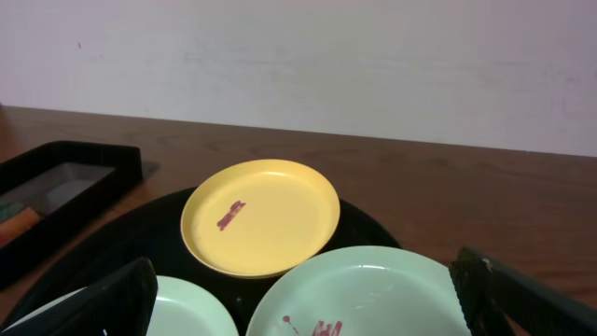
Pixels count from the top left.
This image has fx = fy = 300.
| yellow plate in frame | yes |
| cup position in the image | not visible |
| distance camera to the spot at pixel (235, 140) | 0.607 meters |
